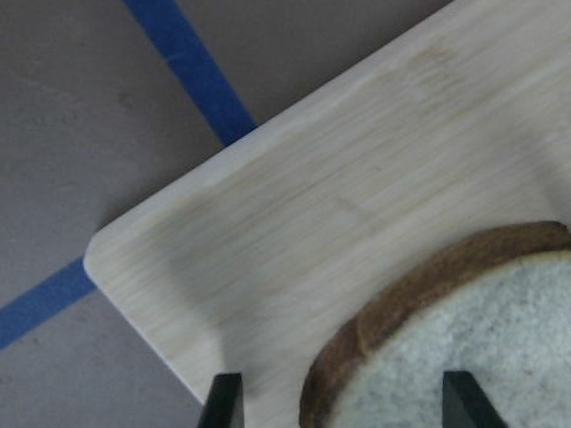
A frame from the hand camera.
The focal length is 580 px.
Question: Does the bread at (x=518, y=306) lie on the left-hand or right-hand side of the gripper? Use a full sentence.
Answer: Compared with the jaws, the bread at (x=518, y=306) is off to the right.

